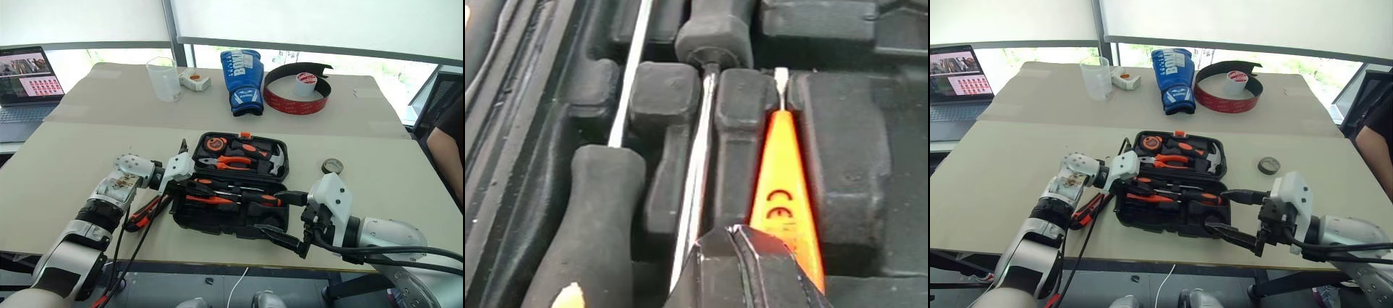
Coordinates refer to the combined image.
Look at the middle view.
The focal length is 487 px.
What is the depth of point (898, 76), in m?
0.151
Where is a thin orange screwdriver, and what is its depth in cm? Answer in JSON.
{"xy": [777, 187], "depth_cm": 11.2}
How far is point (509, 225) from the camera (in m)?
0.104
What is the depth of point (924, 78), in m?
0.150
